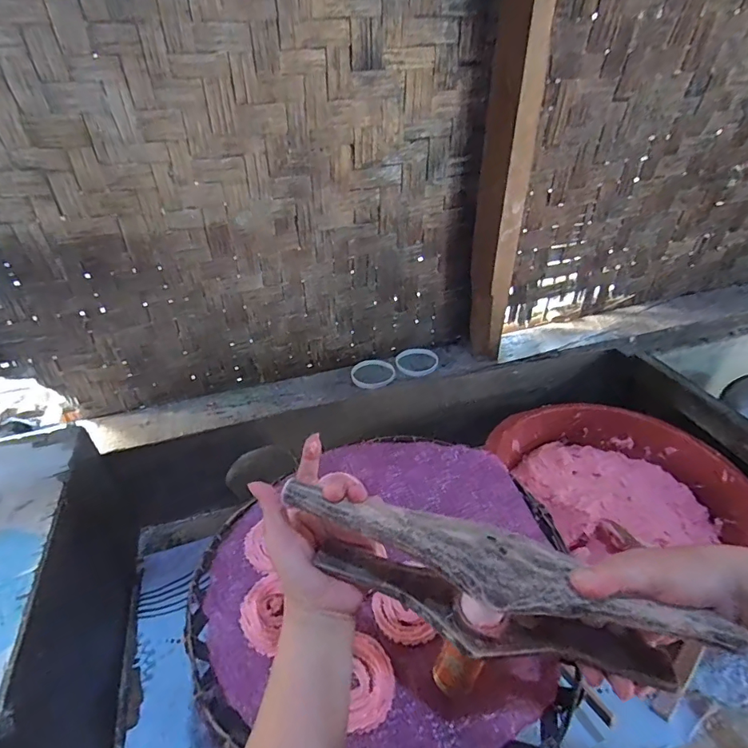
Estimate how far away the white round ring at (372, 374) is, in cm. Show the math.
Opposite edges: (350, 374), (396, 374)
Real size ≈ 9.5 cm
Size in the image = 396 − 350 = 46 px
Focal length ≈ 460 px
Distance = focal length × real size ÷ size in the image = 460 × 9.5 ÷ 46 = 95.0 cm
